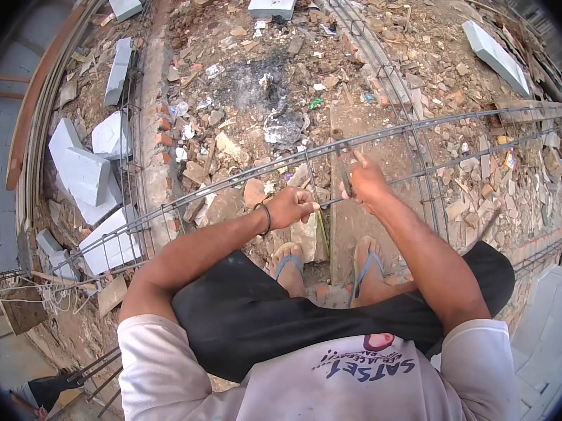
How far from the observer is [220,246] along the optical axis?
33.6 centimetres

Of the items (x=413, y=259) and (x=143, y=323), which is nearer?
(x=143, y=323)

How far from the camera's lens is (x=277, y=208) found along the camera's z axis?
405mm

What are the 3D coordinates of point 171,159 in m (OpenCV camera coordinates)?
(-0.427, -0.200, 0.750)

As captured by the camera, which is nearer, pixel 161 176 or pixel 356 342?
pixel 356 342

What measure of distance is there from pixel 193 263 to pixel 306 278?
542 millimetres

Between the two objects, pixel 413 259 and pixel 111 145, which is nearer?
pixel 413 259

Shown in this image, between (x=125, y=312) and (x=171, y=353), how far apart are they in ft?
0.295

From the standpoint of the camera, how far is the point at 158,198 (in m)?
0.694

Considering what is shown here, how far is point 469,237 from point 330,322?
824 mm

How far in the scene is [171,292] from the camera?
25.6cm

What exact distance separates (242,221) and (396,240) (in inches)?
10.53

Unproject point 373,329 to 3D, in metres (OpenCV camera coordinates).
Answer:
(0.150, 0.193, 0.288)

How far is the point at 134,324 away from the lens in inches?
7.14

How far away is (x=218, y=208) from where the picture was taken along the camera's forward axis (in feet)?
2.441

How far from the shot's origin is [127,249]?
72.8cm

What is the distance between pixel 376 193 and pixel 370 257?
350 mm

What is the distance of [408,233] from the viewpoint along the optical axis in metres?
0.299

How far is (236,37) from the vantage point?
0.746 metres

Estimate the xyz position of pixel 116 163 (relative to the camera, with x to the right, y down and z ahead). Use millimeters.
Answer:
(-781, -231, 784)

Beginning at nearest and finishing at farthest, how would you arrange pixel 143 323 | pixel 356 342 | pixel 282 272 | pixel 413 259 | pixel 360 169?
pixel 143 323, pixel 356 342, pixel 413 259, pixel 360 169, pixel 282 272

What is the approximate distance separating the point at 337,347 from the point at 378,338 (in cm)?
7.4

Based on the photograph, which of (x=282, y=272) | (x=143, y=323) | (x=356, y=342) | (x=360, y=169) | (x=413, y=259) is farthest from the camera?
(x=282, y=272)
